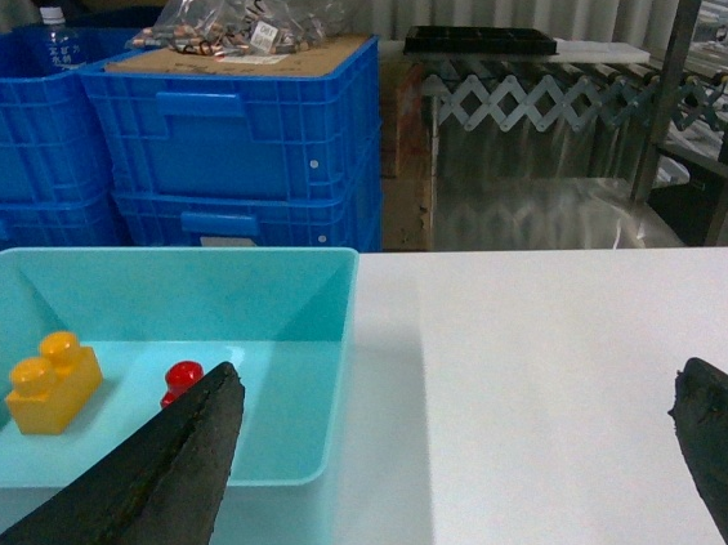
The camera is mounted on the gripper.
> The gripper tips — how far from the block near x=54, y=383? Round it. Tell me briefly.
Around 16 inches, I'd say.
